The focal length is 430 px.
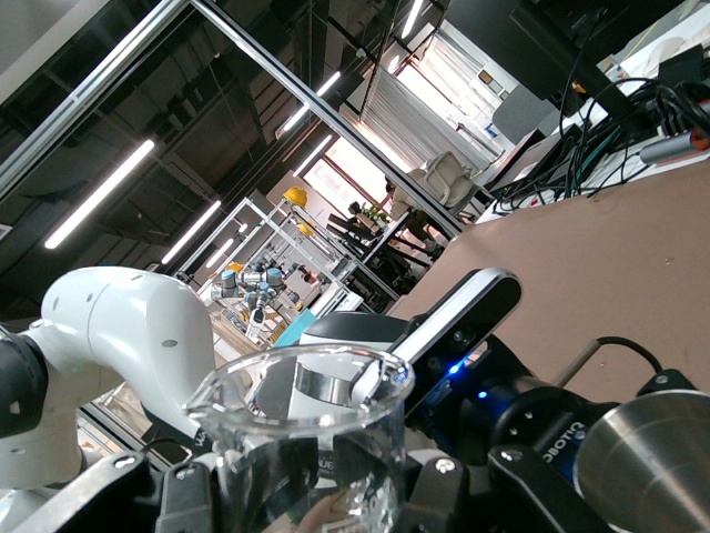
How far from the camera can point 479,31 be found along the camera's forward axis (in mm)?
969

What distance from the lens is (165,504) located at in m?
0.092

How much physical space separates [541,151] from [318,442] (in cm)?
116.2

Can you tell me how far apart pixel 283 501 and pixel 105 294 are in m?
0.362

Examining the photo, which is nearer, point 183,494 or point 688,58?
point 183,494

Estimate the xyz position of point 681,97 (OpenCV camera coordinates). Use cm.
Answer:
(42.8, -22.6, 56.1)

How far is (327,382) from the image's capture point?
127mm

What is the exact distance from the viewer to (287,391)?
0.413ft

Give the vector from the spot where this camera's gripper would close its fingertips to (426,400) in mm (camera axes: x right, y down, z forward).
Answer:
(43, 3, 39)

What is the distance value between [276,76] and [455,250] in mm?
767

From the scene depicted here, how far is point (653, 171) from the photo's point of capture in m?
0.648

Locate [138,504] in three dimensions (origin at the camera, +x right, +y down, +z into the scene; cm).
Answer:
(-5.1, 5.5, 9.9)

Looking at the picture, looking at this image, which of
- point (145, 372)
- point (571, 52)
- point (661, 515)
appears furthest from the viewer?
point (571, 52)

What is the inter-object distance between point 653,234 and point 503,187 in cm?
68.5

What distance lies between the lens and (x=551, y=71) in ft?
3.036

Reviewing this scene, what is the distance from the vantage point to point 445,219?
1378mm

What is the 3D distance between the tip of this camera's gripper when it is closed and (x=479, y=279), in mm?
95

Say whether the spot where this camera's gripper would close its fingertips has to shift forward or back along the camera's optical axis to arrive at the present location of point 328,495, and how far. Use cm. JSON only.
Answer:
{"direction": "back", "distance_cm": 6.6}

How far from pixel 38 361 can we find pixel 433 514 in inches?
17.41

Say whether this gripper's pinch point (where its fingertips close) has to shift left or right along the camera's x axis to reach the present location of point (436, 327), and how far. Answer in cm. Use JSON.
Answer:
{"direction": "right", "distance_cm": 4.7}

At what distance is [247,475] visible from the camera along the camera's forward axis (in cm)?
9.7

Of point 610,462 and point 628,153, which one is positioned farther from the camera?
point 628,153

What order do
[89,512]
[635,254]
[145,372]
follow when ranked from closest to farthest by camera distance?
[89,512] → [145,372] → [635,254]

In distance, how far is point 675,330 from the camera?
384 millimetres

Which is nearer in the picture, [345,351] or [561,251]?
[345,351]

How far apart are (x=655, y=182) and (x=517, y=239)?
0.316 m

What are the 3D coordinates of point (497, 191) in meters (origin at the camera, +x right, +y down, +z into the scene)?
(0.399, -0.218, 1.220)
